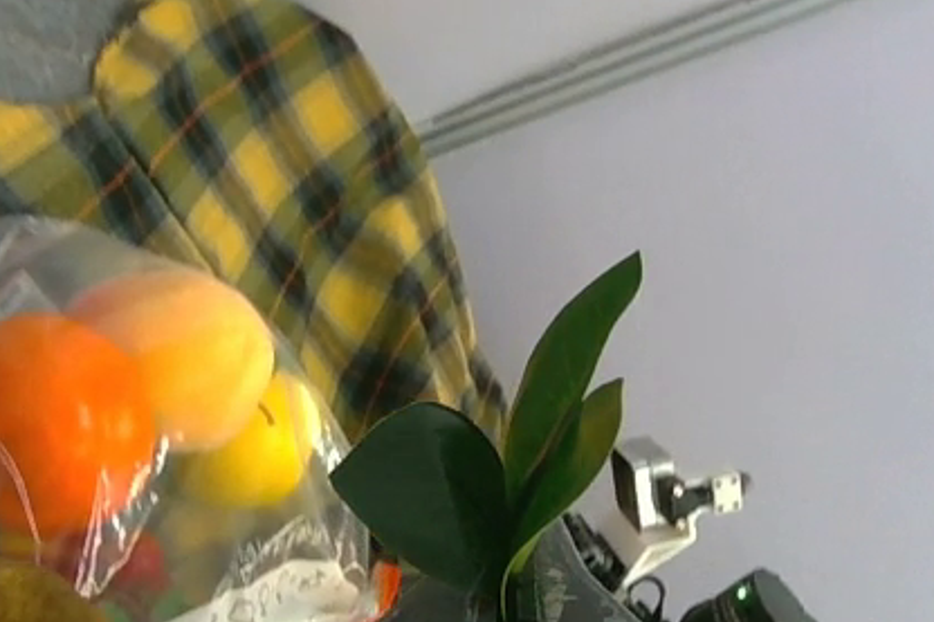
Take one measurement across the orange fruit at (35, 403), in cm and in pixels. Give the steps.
Physical size ≈ 8.0 cm
Edge pixels: (8, 320), (77, 529)
Size in pixels = √((77 − 8)² + (529 − 320)²) = 220 px
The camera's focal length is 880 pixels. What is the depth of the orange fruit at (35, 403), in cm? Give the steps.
Distance from the camera = focal length × physical size ÷ size in pixels = 880 × 8.0 ÷ 220 = 32.0 cm
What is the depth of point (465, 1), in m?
0.83
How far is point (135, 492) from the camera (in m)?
0.35
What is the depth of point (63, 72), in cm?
49.1
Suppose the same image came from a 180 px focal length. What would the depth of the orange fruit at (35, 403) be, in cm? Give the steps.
Distance from the camera = focal length × physical size ÷ size in pixels = 180 × 8.0 ÷ 220 = 6.5 cm
